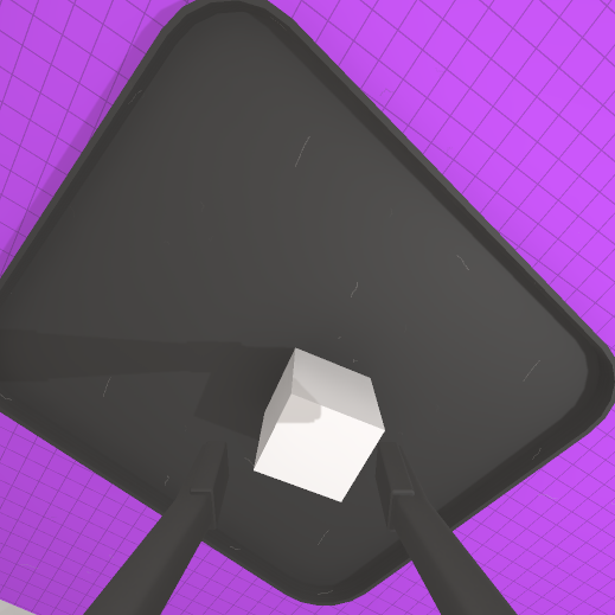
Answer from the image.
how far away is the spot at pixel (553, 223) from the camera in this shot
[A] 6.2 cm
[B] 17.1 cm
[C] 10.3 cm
[B] 17.1 cm
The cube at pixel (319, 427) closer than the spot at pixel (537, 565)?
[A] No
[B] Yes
[B] Yes
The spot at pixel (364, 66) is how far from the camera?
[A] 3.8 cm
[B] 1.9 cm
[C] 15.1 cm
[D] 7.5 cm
[C] 15.1 cm
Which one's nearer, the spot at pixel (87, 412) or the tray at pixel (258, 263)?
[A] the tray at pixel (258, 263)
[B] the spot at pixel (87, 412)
[A] the tray at pixel (258, 263)
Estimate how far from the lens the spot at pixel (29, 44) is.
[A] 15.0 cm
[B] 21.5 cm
[A] 15.0 cm
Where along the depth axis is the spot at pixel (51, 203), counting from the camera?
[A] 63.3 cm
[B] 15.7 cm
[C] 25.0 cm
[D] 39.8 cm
[B] 15.7 cm
